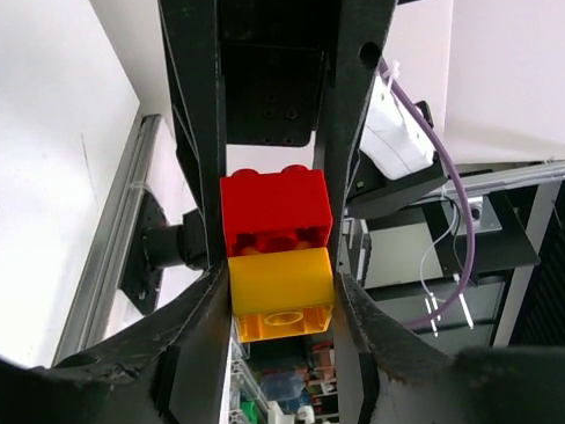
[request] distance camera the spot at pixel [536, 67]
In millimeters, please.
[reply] About 801 mm.
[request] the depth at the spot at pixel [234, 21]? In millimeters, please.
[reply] Its depth is about 171 mm.
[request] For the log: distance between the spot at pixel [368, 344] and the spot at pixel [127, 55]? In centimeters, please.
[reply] approx 82.0 cm
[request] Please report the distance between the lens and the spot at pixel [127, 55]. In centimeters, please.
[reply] About 79.6 cm.
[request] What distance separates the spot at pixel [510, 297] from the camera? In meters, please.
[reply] Its depth is about 4.923 m.
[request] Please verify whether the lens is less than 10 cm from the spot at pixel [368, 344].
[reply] Yes
